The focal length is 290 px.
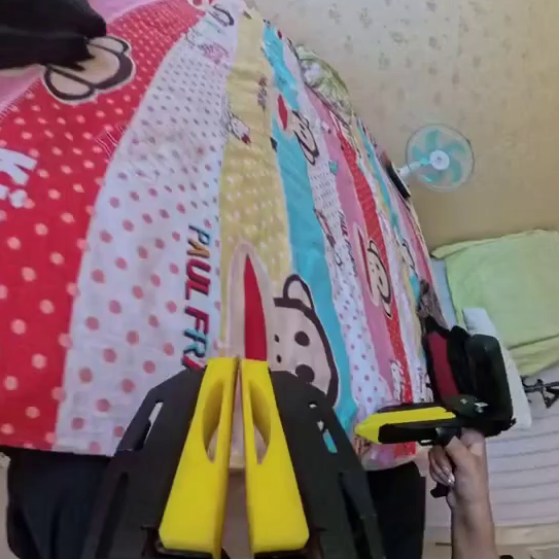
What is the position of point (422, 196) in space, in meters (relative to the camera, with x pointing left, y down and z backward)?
(-0.975, -0.617, -1.916)

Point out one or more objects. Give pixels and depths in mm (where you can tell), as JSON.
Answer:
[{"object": "green cloth", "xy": [526, 291]}, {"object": "fan", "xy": [439, 160], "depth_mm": 1381}, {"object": "bed", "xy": [83, 276], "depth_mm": 170}]

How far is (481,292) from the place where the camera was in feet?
6.309

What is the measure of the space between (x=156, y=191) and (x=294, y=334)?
0.207 m

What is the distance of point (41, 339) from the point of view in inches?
5.36

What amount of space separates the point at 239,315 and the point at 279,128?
440mm

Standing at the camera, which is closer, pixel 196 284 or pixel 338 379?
pixel 196 284

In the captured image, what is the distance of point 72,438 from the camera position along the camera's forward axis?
0.136m

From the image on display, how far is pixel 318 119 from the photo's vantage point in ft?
2.717

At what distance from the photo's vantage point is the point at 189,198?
0.914ft

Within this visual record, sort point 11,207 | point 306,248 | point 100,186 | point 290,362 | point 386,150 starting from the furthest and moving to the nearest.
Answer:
point 386,150 → point 306,248 → point 290,362 → point 100,186 → point 11,207

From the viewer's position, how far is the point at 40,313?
140mm

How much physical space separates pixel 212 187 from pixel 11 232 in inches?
8.16

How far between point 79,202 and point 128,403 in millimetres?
154

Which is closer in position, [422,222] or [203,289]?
[203,289]

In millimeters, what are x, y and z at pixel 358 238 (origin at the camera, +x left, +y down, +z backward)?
(-176, -97, -656)

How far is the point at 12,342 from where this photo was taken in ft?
0.402

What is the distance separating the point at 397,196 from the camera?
1.424 m
